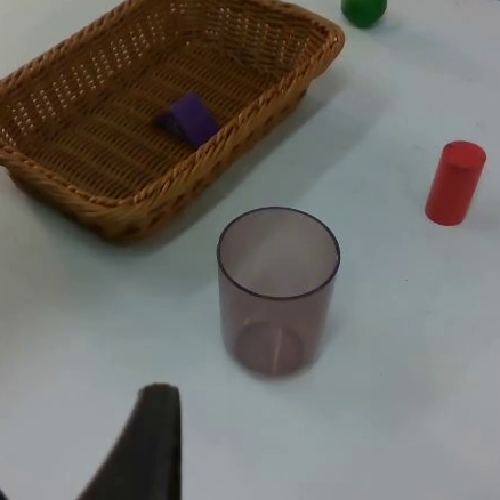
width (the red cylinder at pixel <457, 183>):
1.2 inches
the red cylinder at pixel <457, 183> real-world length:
2.5 inches
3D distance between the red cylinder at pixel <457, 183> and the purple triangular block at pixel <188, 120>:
8.4 inches
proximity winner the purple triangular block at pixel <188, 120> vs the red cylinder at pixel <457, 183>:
The red cylinder
